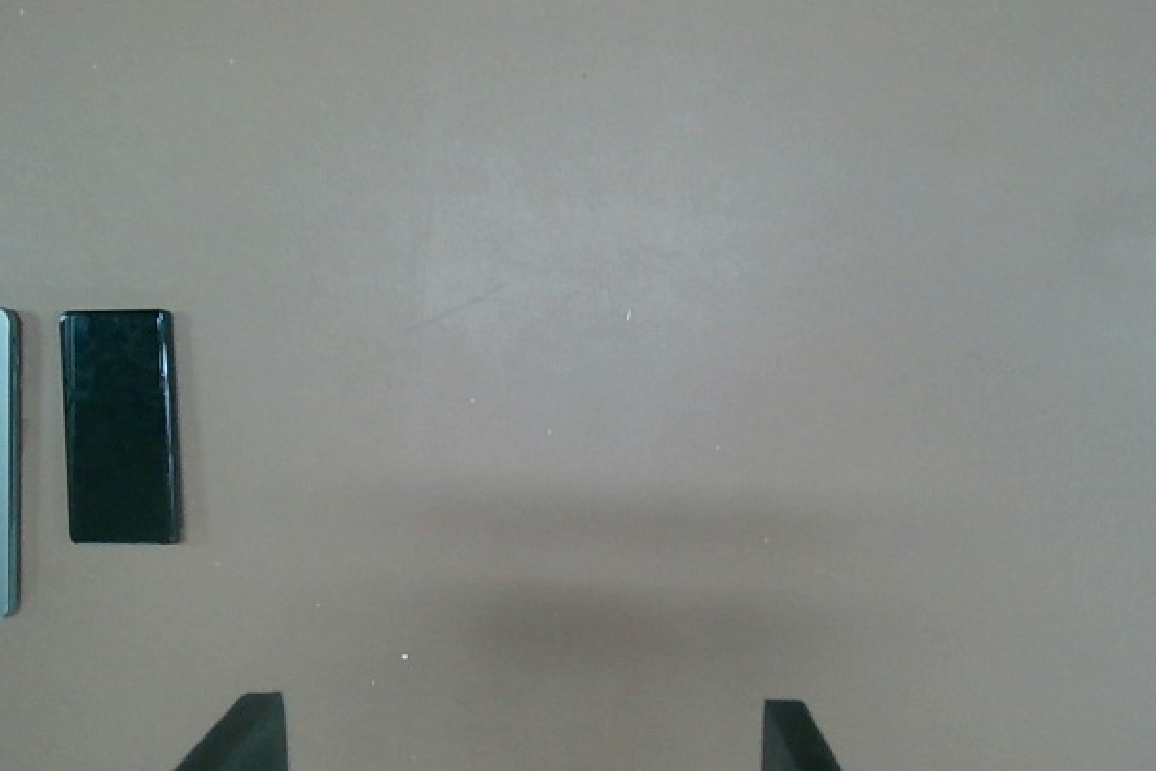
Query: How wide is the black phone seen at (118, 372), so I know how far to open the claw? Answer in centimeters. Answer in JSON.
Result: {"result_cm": 7.3}
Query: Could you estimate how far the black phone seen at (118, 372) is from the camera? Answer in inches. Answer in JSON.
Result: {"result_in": 20.9}
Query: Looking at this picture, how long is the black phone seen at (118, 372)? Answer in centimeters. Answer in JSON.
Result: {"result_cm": 15.3}
